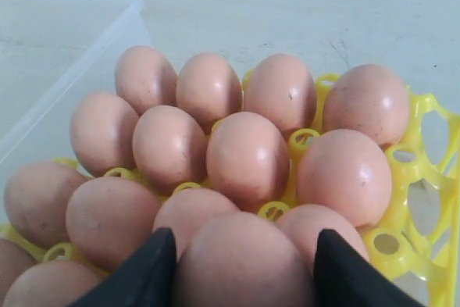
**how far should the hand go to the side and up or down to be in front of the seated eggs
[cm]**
0.1cm to the right, 1.0cm up.

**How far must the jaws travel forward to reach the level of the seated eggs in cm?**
5.8cm.

